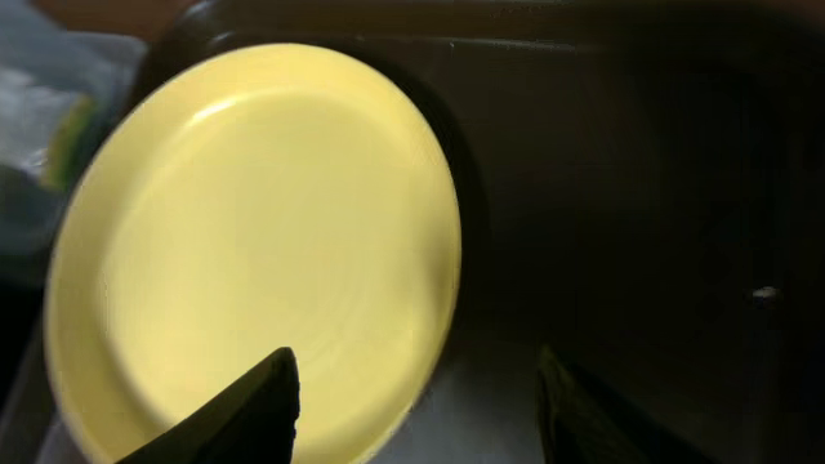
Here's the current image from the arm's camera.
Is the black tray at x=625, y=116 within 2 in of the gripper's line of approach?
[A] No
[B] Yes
A
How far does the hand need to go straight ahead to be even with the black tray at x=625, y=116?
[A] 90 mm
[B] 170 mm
A
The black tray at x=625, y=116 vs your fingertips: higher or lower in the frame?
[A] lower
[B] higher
B
